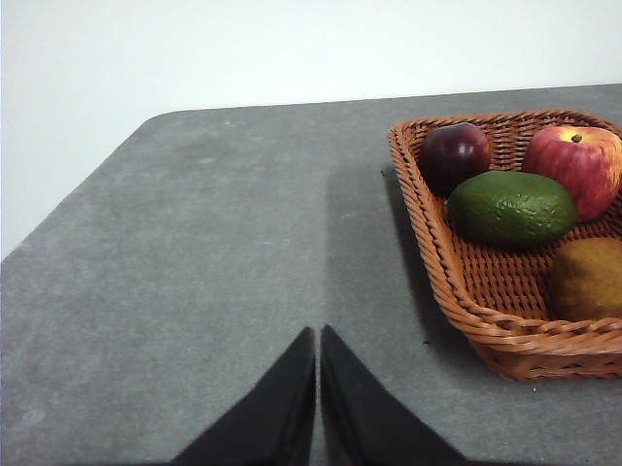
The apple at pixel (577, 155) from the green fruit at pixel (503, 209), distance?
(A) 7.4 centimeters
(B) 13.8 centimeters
A
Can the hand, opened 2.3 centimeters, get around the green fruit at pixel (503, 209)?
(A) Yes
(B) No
B
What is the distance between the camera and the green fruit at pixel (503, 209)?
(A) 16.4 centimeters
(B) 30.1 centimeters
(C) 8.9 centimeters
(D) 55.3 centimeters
B
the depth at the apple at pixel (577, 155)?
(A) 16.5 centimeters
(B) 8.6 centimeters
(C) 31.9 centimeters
C
